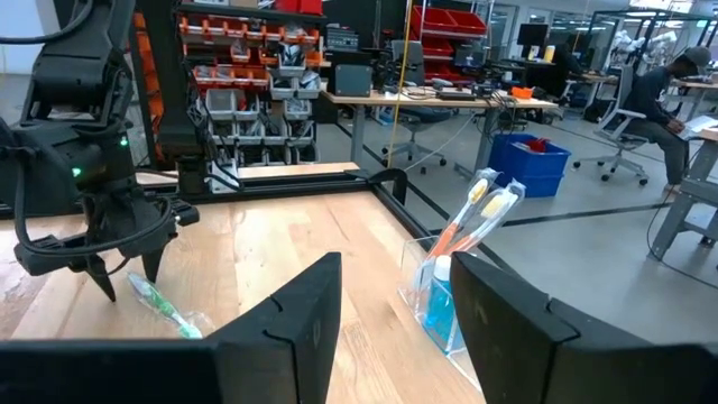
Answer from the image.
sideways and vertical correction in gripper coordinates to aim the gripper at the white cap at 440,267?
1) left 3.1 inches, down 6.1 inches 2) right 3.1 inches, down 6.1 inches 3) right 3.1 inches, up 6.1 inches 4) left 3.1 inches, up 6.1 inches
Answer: 2) right 3.1 inches, down 6.1 inches
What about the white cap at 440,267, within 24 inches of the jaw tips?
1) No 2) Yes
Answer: 2) Yes
